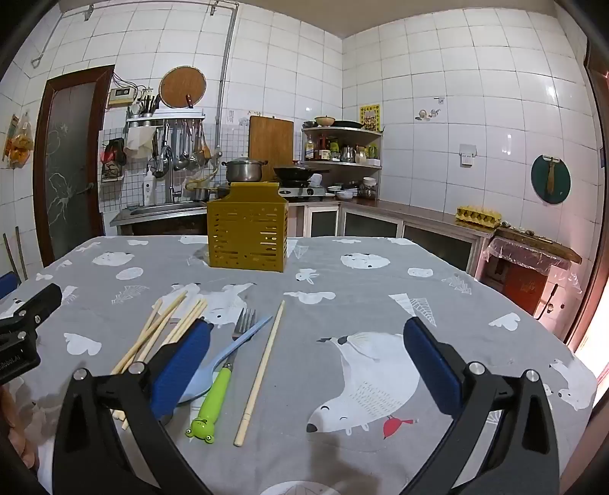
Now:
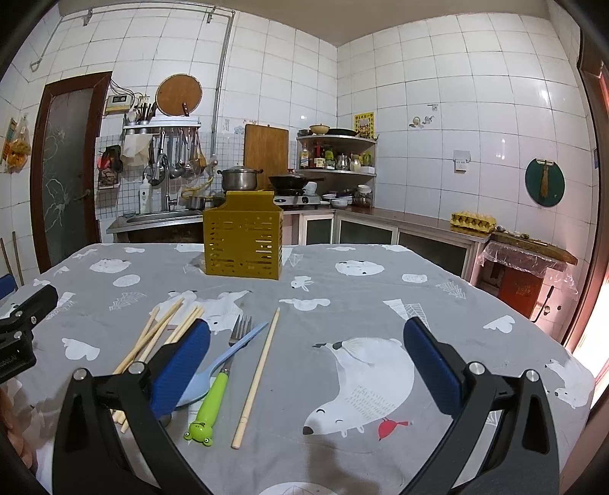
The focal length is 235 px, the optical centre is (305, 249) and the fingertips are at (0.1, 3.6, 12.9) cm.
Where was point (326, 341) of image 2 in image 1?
[331, 335]
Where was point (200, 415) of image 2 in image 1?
[202, 411]
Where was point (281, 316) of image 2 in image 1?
[286, 309]
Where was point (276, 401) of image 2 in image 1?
[280, 397]
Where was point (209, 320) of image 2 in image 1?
[213, 313]
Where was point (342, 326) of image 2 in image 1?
[348, 320]
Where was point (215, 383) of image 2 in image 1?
[217, 379]
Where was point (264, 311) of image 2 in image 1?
[268, 304]
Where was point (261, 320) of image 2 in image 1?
[265, 313]
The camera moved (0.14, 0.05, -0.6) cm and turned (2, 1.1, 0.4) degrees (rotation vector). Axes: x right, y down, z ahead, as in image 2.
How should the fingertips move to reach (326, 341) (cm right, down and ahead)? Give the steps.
Match in image 1: (331, 335)
Lens distortion: small
Corrected for the turn = (331, 335) rotated by (-2, -1.1, -0.4) degrees = (327, 344)
Shift in y = 344 − 341 = 3 px, too small to triangulate
Estimated depth ≈ 26.7 cm
Right of the camera ≈ 2.6 cm
Down from the camera ≈ 11.0 cm
Offset = (right, down, depth) − fingertips = (2.6, 11.0, 26.7) − (0.1, 3.6, 12.9) = (2.5, 7.4, 13.8) cm
Between the fingers? no
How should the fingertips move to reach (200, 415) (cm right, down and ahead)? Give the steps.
Match in image 1: (202, 411)
Lens distortion: too large to triangulate
Estimated depth ≈ 13.8 cm
Right of the camera ≈ -8.3 cm
Down from the camera ≈ 13.1 cm
Offset = (right, down, depth) − fingertips = (-8.3, 13.1, 13.8) − (0.1, 3.6, 12.9) = (-8.4, 9.5, 0.9) cm
Between the fingers? no
